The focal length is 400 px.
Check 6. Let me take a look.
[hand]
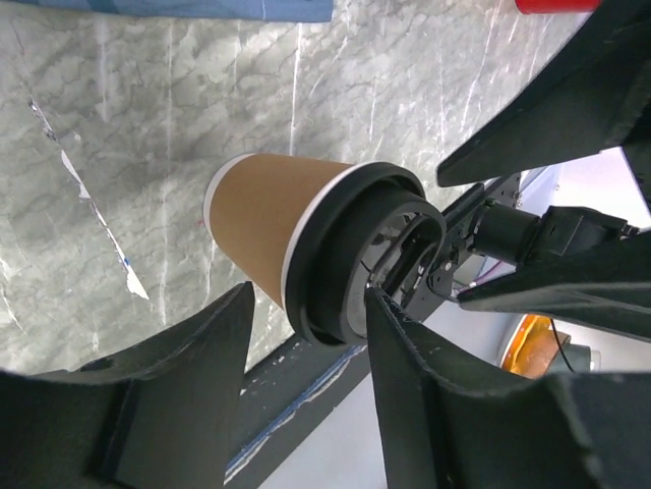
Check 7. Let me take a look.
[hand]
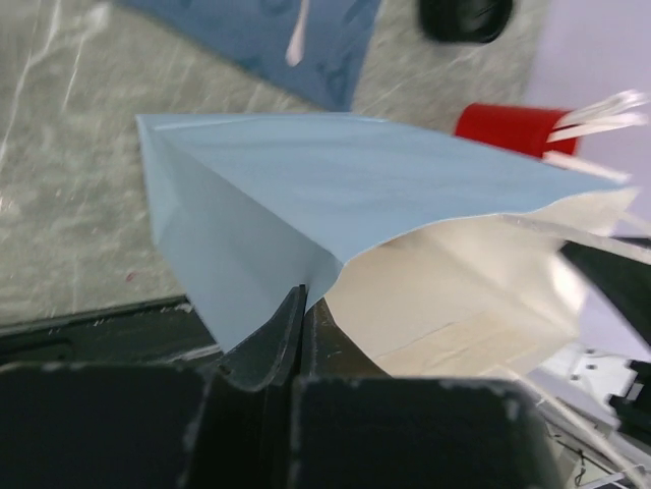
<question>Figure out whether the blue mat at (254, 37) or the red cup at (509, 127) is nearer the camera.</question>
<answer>the blue mat</answer>
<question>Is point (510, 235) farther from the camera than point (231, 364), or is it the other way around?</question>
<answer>point (510, 235)</answer>
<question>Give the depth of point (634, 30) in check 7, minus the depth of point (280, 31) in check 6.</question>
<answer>42.6 centimeters</answer>
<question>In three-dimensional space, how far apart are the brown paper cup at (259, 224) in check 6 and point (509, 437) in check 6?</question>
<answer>14.2 centimeters</answer>
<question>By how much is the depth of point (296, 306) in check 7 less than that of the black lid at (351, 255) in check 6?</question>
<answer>3.0 centimeters</answer>
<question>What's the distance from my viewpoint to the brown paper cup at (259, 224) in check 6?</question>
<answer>17.2 centimeters</answer>
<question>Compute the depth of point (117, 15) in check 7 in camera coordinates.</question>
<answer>32.5 centimeters</answer>
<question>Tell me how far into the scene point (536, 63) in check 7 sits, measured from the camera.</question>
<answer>74.0 centimeters</answer>
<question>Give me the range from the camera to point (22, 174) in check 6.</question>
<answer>16.0 centimeters</answer>
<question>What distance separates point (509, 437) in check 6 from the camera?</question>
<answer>4.2 centimeters</answer>
